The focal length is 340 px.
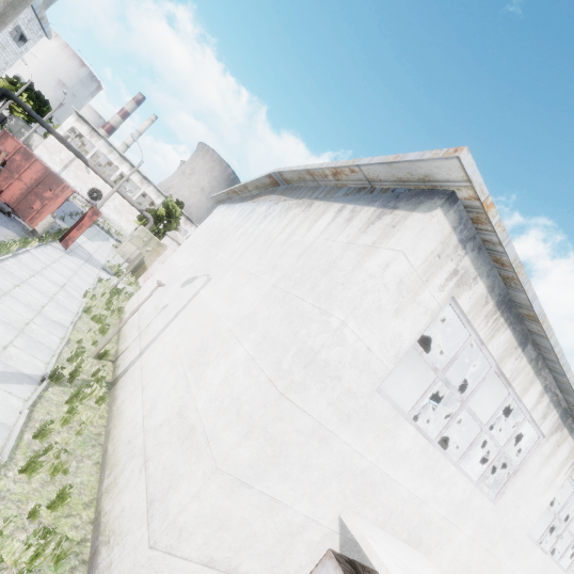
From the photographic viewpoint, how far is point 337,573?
5447 millimetres

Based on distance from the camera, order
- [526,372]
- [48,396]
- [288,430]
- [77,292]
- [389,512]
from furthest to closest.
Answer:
[77,292], [48,396], [526,372], [389,512], [288,430]

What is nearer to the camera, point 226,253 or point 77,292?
point 226,253

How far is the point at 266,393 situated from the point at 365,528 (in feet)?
10.1

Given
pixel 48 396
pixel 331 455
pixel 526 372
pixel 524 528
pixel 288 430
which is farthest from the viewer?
pixel 524 528

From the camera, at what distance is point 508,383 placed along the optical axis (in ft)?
23.1

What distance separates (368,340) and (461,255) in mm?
2160

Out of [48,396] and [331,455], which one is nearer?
[331,455]

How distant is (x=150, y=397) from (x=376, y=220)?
6263 millimetres

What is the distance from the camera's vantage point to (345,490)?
18.6 ft

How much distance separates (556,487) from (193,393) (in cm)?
1013

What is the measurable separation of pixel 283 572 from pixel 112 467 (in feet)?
12.6

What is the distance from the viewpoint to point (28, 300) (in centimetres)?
1157

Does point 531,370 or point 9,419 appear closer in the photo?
point 9,419

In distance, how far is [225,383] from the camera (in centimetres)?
597

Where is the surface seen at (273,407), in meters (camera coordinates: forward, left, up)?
(4.76, 0.18, -1.71)

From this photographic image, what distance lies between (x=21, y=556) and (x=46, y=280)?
12571 millimetres

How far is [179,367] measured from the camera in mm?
7860

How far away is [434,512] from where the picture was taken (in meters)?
6.85

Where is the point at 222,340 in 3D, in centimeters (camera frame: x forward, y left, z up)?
(726, 136, -116)

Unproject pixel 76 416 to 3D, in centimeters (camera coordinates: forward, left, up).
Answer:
(755, 466, -288)

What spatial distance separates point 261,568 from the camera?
17.3 feet

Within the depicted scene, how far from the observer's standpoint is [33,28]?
98.8 feet
